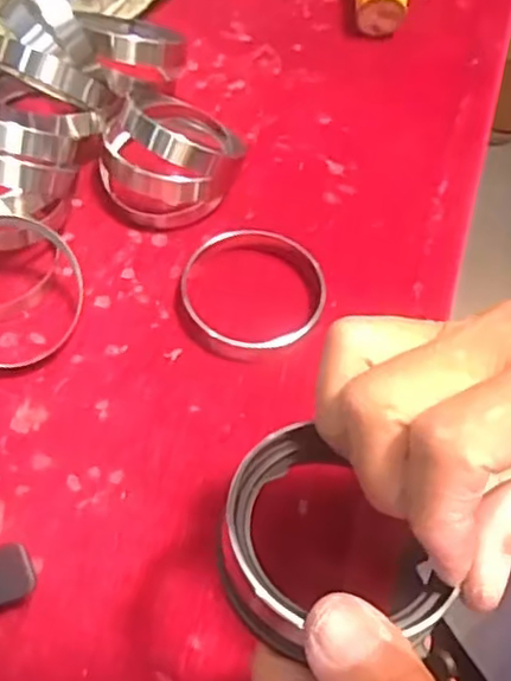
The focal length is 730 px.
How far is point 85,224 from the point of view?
15.71 inches

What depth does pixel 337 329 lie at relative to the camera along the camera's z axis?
21.6 cm

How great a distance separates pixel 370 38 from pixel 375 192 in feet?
0.43

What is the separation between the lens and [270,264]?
1.277 ft

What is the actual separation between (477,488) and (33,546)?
19.7cm

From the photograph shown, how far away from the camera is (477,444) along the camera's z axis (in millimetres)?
177

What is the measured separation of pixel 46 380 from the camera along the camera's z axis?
343 mm

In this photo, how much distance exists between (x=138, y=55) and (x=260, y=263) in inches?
5.13

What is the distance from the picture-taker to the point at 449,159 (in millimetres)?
436

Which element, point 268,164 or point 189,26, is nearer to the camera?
point 268,164

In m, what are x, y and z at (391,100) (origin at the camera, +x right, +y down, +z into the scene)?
(0.081, -0.144, 0.469)

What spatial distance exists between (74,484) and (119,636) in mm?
71

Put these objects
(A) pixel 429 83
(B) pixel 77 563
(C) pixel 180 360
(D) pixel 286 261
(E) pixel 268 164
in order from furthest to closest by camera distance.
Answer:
(A) pixel 429 83
(E) pixel 268 164
(D) pixel 286 261
(C) pixel 180 360
(B) pixel 77 563

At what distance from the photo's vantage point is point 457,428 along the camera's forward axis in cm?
17.9

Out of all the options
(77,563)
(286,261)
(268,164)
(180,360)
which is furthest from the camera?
(268,164)

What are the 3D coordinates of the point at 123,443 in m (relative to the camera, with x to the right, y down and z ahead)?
(-0.061, 0.048, 0.328)

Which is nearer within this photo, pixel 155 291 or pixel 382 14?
pixel 155 291

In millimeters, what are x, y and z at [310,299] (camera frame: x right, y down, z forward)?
(27, -20, 375)

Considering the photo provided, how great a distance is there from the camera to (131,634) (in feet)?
0.92

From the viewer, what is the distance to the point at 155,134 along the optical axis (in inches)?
14.57

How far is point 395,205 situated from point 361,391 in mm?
242

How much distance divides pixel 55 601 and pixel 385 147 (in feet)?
1.02

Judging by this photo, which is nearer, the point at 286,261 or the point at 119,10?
the point at 286,261
